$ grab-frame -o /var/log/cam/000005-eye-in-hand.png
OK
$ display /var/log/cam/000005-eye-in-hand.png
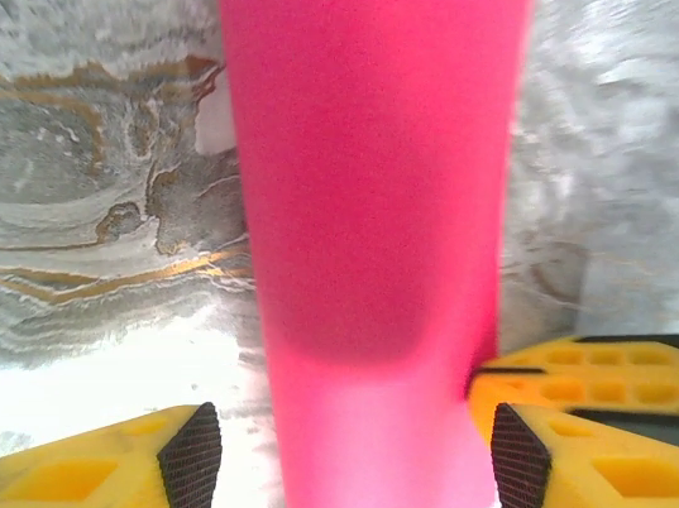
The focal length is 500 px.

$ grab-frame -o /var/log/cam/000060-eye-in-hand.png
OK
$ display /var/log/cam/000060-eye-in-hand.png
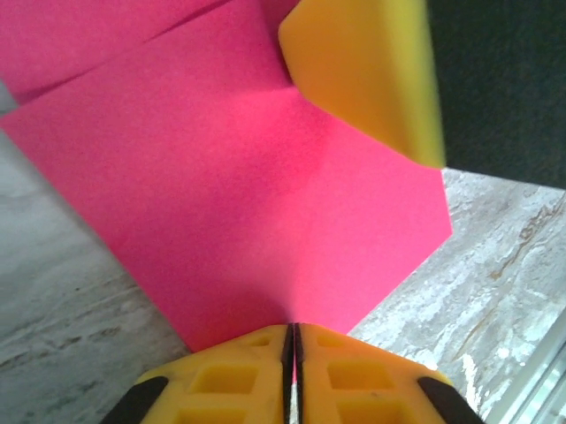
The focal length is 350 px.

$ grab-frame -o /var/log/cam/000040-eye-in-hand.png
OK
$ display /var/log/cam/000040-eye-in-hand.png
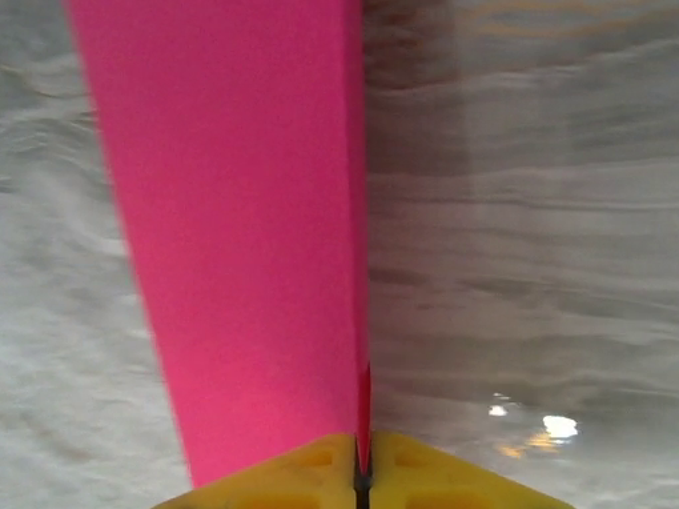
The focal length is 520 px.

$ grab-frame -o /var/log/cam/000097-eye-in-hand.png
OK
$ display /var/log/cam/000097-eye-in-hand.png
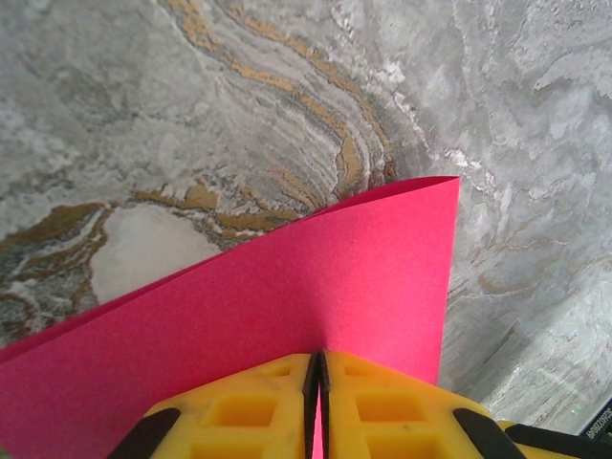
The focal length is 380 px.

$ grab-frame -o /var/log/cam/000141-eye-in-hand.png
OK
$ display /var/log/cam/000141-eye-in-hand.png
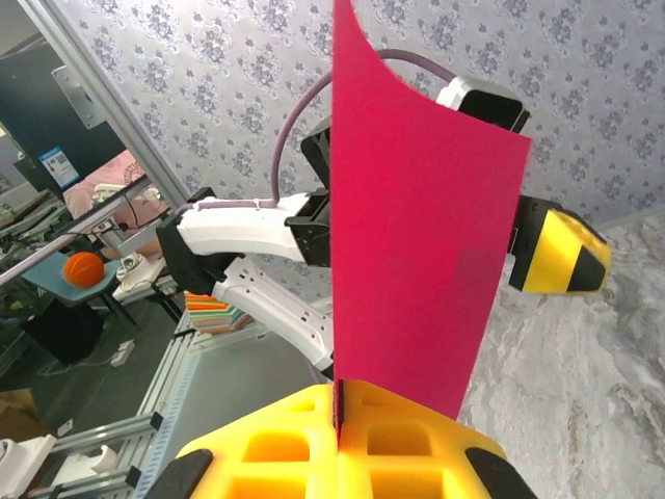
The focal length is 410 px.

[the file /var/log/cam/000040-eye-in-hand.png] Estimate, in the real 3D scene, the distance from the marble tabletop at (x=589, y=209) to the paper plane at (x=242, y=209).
Straight line: 0.069 m.
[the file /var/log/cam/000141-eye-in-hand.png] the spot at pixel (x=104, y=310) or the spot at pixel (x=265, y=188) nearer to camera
Should be the spot at pixel (x=265, y=188).
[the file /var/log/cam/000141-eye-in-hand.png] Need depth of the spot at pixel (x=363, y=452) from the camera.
Around 0.063 m.
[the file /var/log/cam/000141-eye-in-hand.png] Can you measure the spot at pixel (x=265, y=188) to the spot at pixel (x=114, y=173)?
Around 0.500 m.
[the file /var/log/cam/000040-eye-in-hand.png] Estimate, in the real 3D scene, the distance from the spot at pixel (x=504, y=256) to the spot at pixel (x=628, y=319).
Looks like 0.023 m.
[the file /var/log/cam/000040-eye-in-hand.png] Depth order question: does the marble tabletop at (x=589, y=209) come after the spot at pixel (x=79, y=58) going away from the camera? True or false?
false
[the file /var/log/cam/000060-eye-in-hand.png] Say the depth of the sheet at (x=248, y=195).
It's roughly 0.079 m from the lens.
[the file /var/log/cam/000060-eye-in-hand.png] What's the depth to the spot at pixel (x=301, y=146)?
Close to 0.084 m.
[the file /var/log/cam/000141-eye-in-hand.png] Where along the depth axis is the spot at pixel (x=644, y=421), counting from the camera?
0.481 m from the camera.
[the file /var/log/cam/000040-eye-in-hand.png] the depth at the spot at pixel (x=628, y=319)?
About 0.087 m from the camera.
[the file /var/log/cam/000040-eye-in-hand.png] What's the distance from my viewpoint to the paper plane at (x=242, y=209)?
Its depth is about 0.115 m.
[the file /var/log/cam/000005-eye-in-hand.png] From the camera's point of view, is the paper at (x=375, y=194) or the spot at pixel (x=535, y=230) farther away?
It would be the spot at pixel (x=535, y=230).
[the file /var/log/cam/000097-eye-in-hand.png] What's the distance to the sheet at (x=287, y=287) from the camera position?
Depth: 0.077 m.
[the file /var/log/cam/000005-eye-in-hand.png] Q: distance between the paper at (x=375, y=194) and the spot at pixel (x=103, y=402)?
0.080 m or so.
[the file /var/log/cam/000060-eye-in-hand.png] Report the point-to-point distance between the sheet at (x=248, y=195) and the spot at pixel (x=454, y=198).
That's roughly 0.083 m.
